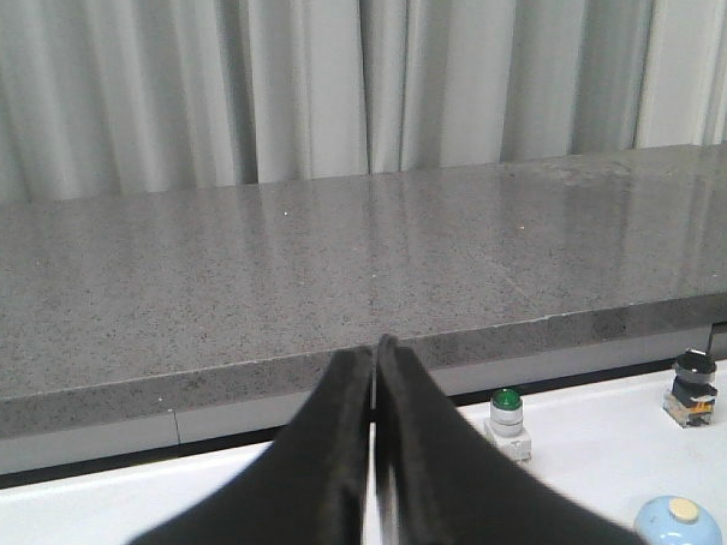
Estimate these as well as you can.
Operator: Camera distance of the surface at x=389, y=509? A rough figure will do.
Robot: 4 in.
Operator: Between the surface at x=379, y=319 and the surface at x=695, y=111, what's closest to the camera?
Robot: The surface at x=379, y=319.
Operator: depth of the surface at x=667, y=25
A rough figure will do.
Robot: 45 in.
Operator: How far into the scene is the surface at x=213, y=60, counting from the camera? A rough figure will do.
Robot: 40 in.
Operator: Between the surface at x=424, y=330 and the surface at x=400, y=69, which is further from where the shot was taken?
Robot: The surface at x=400, y=69.
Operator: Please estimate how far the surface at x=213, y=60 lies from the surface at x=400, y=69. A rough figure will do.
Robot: 13 in.
